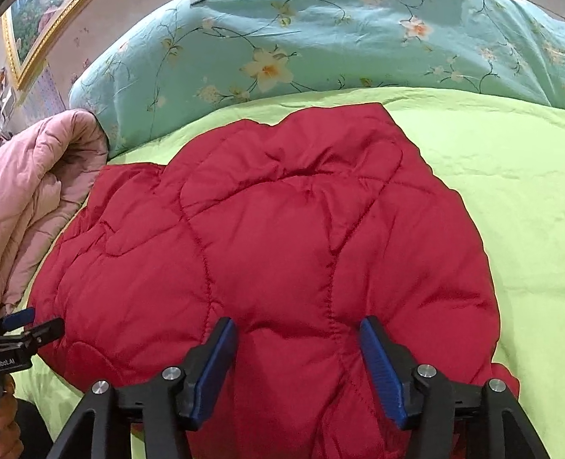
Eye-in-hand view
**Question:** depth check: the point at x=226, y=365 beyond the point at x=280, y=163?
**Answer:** no

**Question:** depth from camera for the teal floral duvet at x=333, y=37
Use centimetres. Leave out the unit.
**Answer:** 39.5

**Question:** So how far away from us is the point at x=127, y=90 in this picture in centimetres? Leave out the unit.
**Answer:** 52.5

